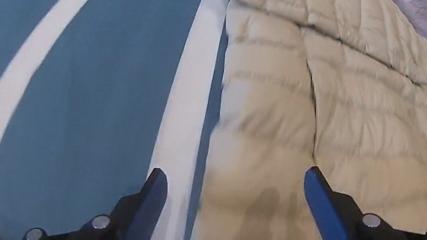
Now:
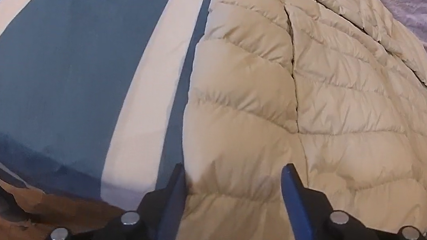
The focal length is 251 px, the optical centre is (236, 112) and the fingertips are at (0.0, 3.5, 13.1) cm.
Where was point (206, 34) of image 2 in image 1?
[220, 126]
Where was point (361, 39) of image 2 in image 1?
[388, 81]
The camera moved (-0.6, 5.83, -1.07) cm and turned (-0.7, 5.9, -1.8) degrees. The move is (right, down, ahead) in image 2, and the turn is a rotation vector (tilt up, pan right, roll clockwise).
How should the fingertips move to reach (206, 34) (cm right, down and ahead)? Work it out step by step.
Same point in image 1: (220, 126)
Lens distortion: small
Corrected for the turn = (220, 126) rotated by (0.7, -5.9, 1.8) degrees = (193, 122)
Disparity in y = 122 - 34 = 88 px
Pixels from centre = 122 - 112 = 10 px
Depth = (focal length × move down - pixels from centre × move ahead) / disparity = (251 × 5.83 - 10 × (-1.07)) / 88 = (1463.33 - (-10.7)) / 88 = 1474.03 / 88 = 16.8 cm
Right of the camera ≈ -2.1 cm
Down from the camera ≈ -5.4 cm
Offset = (right, down, depth) - fingertips = (-2.1, -5.4, 16.8) - (0.0, 3.5, 13.1) = (-2.1, -8.9, 3.7) cm
Would the fingertips close on that exact spot? no
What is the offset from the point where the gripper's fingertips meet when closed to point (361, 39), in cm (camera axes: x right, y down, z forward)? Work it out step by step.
Same point in image 1: (388, 81)
Lens distortion: too large to triangulate
Depth by eye ≈ 28.8 cm
Right of the camera ≈ 16.2 cm
Down from the camera ≈ -9.4 cm
Offset = (right, down, depth) - fingertips = (16.2, -9.4, 28.8) - (0.0, 3.5, 13.1) = (16.2, -12.9, 15.7) cm
Would the fingertips close on that exact spot? no
